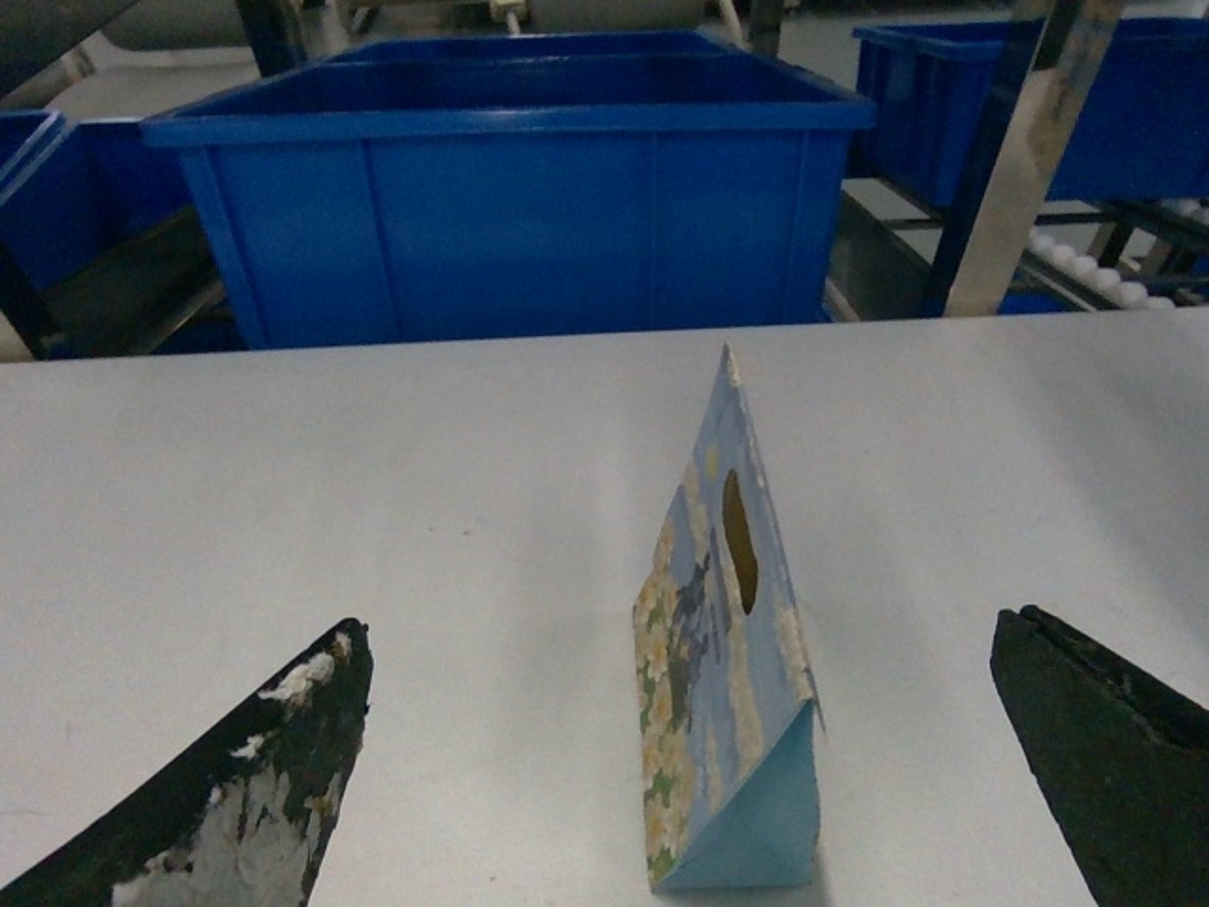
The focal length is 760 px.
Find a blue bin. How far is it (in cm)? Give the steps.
Pixel: (510, 178)
Edge pixels: (192, 201), (845, 170)
Size in the image = √((845 − 192)² + (201 − 170)²) = 654 px
True size ≈ 44.0 cm
Depth = focal length × true size / size in the image = 760 × 44.0 / 654 = 51.1 cm
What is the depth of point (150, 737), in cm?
30.1
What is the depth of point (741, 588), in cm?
20.9
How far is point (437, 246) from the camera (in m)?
0.524
